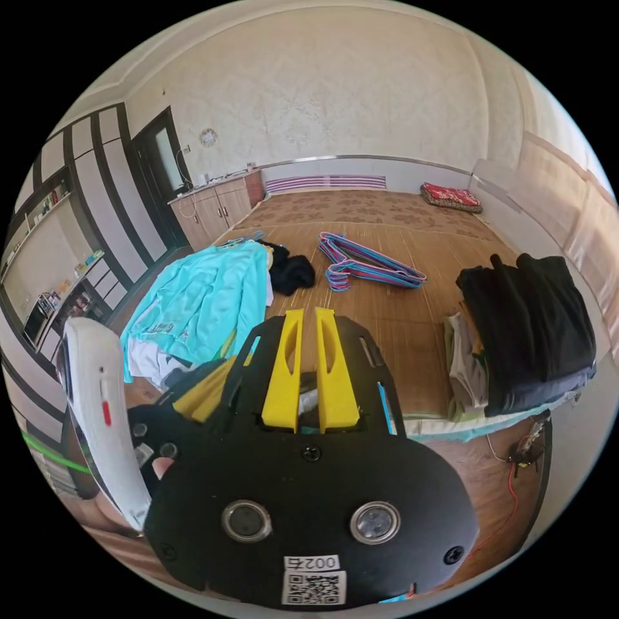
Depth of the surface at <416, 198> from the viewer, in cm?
roughly 160.0 cm
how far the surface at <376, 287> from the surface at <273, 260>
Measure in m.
roughly 0.487 m
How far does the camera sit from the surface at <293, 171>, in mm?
roughly 1884 mm
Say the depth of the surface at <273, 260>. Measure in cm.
roughly 82.4 cm
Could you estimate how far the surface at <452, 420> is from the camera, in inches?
roughly 13.6 in
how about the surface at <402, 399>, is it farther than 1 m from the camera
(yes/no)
no
